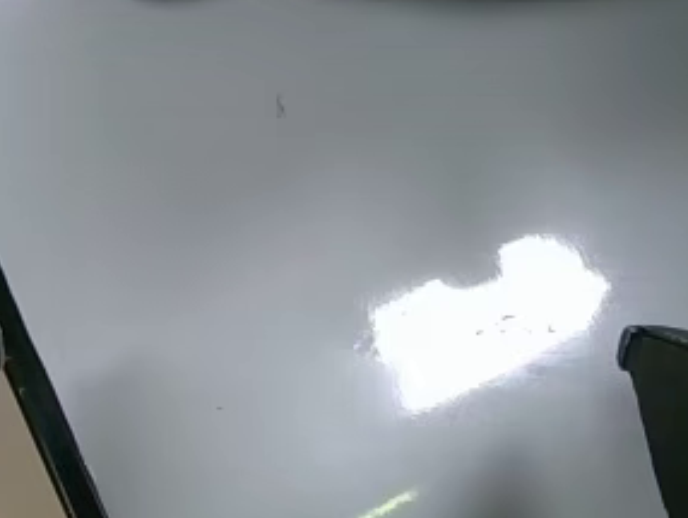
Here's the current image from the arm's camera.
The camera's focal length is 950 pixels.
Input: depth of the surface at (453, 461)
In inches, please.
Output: About 5.2 inches from the camera.
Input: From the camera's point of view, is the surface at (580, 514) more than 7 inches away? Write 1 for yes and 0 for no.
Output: 0
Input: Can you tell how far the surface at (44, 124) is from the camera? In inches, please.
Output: Estimated at 5.7 inches.
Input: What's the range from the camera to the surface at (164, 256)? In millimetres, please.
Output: That's 139 millimetres.
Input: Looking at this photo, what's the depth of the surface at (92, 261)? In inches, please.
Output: Its depth is about 5.4 inches.
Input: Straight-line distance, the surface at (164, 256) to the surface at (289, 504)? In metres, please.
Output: It's about 0.040 metres.
